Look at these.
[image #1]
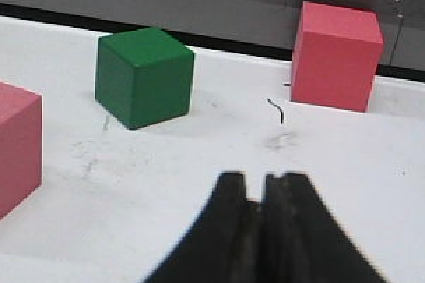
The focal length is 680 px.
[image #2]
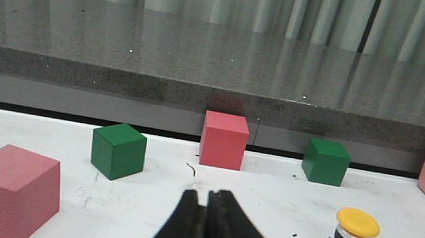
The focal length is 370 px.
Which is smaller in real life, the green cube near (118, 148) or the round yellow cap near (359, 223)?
the round yellow cap
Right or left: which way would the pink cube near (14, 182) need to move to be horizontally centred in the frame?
right
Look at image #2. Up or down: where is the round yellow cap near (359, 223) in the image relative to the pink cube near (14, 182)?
down
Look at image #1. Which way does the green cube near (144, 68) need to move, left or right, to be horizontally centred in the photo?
right
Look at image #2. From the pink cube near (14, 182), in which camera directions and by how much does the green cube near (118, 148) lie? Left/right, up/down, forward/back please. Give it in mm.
58 millimeters to the right, 23 millimeters up, 119 millimeters forward
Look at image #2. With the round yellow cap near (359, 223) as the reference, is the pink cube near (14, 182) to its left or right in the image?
left
